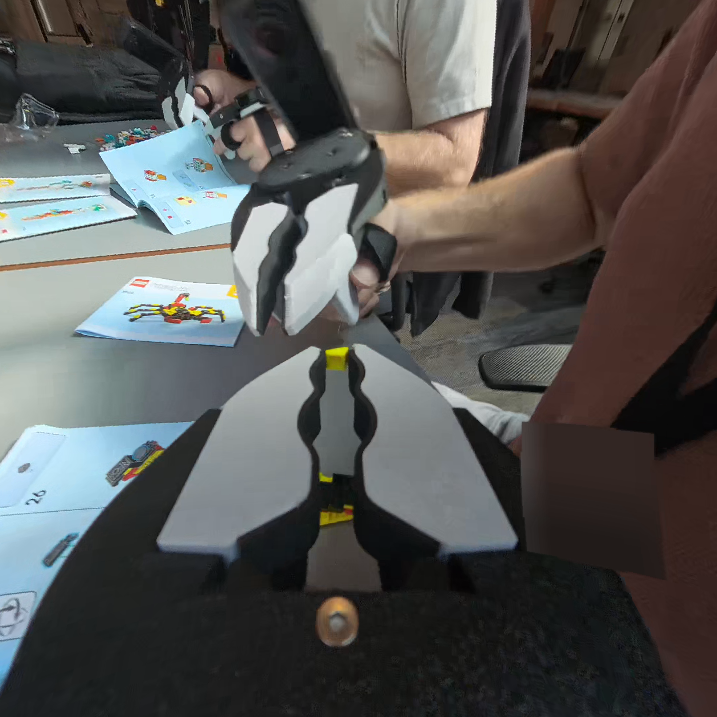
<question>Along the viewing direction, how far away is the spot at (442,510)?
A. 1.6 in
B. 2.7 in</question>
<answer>B. 2.7 in</answer>
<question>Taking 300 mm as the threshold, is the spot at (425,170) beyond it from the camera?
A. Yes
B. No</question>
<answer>A. Yes</answer>
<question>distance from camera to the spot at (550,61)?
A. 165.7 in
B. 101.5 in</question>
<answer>A. 165.7 in</answer>
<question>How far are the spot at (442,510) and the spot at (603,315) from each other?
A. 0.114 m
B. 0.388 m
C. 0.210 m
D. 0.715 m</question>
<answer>C. 0.210 m</answer>
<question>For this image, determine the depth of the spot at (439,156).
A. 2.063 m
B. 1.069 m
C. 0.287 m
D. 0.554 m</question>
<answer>D. 0.554 m</answer>
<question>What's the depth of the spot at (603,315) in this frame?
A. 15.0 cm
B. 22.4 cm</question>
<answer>B. 22.4 cm</answer>
